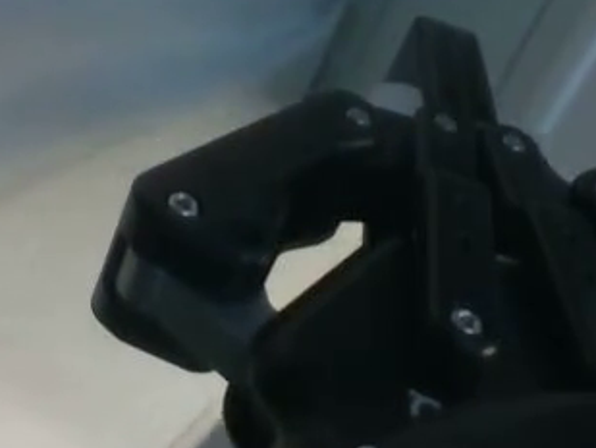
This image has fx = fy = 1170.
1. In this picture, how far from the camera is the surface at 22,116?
In this image, the depth of the surface at 22,116 is roughly 0.482 metres.
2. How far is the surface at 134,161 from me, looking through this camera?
Measured from the camera, the surface at 134,161 is 0.548 metres away.
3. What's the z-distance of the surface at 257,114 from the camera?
The surface at 257,114 is at a depth of 0.584 metres.
